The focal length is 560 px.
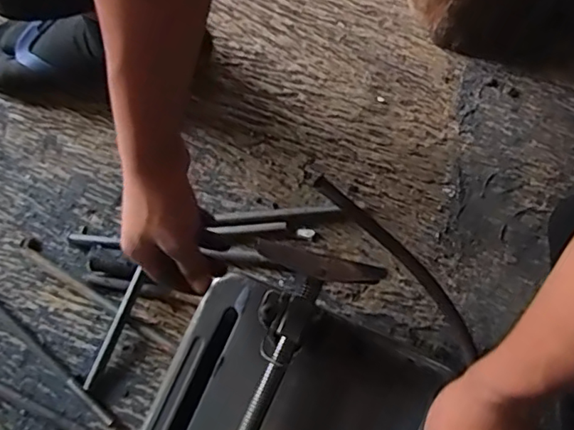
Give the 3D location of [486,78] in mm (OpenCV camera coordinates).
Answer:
(228, -156, 629)

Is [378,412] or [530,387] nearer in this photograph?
[530,387]

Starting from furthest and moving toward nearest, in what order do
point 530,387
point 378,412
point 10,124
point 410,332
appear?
1. point 10,124
2. point 410,332
3. point 378,412
4. point 530,387

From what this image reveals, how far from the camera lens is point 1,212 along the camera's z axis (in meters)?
0.626

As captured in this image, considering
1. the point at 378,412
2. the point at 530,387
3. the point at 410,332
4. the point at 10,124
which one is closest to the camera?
the point at 530,387

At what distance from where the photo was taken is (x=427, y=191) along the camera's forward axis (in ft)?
1.991

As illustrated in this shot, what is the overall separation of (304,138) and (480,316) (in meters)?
0.266

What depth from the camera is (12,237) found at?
61.9 cm

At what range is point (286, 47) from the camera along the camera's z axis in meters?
0.656

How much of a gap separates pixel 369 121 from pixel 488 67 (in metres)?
0.152

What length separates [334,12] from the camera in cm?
66.4

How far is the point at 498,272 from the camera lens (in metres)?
0.581

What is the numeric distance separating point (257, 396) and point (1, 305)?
0.309 m

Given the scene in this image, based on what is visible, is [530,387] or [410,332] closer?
[530,387]

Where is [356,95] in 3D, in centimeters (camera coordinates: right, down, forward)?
(8.0, -13.8, 63.7)

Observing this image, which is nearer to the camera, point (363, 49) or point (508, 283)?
point (508, 283)

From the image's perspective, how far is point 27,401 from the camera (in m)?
0.582

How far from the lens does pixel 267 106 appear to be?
0.640 metres

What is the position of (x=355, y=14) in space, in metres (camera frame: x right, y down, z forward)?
(0.082, -0.240, 0.660)

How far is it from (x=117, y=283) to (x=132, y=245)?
17.2 cm

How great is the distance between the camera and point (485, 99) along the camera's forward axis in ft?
2.047

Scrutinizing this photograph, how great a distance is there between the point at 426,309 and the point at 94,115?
42.4 centimetres
